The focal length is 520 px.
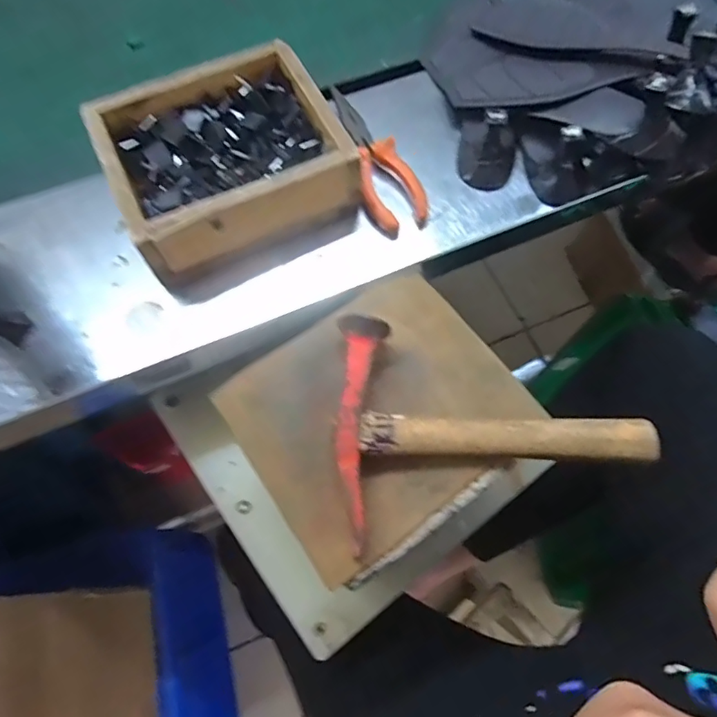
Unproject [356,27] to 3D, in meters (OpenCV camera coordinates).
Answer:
(-0.003, -0.376, 0.586)

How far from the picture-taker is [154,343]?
40.1 centimetres

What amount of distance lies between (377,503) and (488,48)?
43.8 cm

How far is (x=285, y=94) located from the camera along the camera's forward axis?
0.438m

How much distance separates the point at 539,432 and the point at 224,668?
2.969ft

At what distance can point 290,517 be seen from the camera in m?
0.328

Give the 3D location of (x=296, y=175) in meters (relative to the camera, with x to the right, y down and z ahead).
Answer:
(-0.046, -0.138, 0.387)

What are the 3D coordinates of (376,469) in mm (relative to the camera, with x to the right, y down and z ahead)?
(12, 72, 333)

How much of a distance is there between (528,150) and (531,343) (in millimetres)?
859

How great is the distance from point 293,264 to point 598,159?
290 millimetres

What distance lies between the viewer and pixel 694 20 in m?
0.468

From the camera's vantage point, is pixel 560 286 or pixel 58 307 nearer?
pixel 58 307

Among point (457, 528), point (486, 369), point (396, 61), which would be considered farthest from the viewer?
point (396, 61)

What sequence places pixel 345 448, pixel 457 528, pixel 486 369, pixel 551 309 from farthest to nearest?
pixel 551 309 → pixel 457 528 → pixel 486 369 → pixel 345 448

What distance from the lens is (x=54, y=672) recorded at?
53.0 centimetres

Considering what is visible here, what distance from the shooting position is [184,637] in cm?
84.6

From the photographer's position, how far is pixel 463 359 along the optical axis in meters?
0.367

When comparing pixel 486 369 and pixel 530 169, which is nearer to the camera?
pixel 486 369

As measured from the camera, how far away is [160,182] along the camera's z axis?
1.403 ft

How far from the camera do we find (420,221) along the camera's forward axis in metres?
0.445

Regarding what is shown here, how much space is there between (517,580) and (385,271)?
0.849m

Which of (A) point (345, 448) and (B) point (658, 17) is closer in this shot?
(A) point (345, 448)

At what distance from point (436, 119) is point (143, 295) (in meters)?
0.312
